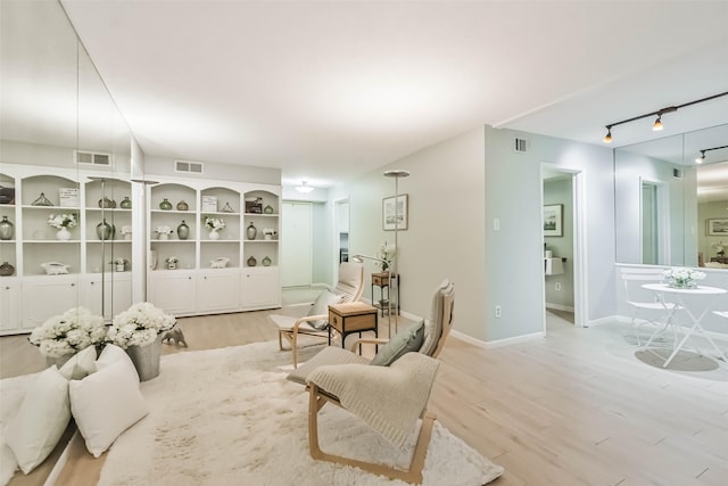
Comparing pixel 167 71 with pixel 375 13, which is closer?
pixel 375 13

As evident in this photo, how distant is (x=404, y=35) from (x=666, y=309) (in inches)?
148

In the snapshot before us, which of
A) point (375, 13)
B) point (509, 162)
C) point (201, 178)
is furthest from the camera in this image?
point (201, 178)

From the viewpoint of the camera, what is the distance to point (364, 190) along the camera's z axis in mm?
6414

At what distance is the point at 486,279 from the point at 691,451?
1.95 m

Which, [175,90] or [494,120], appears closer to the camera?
[175,90]

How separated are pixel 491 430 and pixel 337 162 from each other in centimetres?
442

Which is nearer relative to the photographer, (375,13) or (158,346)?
(375,13)

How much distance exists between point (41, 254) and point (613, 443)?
126 inches

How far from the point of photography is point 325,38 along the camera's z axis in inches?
82.7

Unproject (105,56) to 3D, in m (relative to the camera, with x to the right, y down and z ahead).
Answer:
(-1.83, -1.32, 2.33)

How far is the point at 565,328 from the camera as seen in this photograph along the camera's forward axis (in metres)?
4.40

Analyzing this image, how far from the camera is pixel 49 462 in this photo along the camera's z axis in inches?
65.0

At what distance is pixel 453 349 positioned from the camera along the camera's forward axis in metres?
3.54

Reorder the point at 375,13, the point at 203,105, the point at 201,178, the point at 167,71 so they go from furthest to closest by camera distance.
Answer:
the point at 201,178
the point at 203,105
the point at 167,71
the point at 375,13

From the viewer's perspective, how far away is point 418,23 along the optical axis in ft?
6.40

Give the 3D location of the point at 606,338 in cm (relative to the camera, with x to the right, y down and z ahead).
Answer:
(292, 115, 396)

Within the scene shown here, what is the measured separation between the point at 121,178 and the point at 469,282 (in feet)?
12.5

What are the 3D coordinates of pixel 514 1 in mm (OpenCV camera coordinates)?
(809, -1295, 1769)

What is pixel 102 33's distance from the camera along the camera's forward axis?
2088 mm

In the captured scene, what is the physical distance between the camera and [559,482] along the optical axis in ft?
5.39

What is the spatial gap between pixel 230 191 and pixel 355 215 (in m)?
2.40

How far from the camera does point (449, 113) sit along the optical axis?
10.9ft
